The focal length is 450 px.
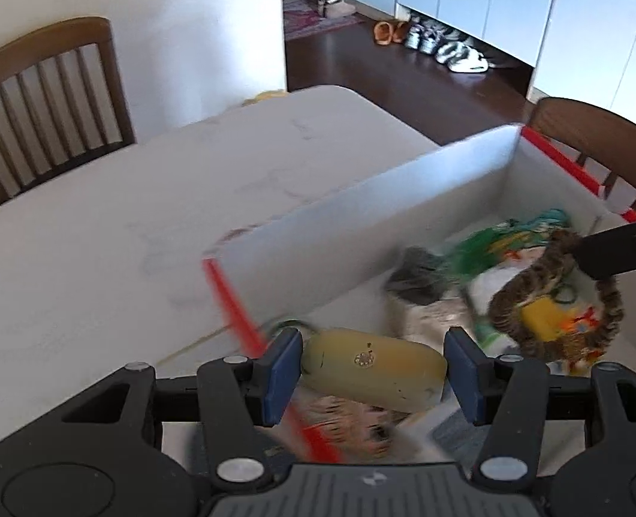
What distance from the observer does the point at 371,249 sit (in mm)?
346

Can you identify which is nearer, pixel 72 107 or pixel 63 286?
pixel 63 286

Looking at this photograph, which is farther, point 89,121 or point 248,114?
point 89,121

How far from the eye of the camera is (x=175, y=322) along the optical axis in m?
0.364

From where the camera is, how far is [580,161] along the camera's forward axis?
575 mm

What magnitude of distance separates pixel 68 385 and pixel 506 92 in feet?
7.390

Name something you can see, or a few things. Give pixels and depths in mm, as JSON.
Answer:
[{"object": "yellow oval case", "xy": [375, 371], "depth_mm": 144}, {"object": "yellow block", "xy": [540, 314], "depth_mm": 315}, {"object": "white marble table", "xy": [78, 239], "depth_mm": 426}]

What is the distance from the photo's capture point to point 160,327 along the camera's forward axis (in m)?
0.362

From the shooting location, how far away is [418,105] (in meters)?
1.942

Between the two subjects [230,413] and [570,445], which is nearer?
[230,413]

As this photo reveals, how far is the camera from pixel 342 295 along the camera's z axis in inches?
14.45

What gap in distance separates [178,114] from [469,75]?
1.571m

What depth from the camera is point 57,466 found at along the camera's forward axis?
58 mm

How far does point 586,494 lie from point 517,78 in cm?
238.8

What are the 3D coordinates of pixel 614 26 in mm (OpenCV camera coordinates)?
(1173, -929, 1334)

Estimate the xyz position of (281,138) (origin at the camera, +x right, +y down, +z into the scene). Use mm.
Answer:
(-45, -141, 519)

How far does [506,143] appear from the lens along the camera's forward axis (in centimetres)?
35.8

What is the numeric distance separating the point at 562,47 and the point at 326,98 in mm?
1647
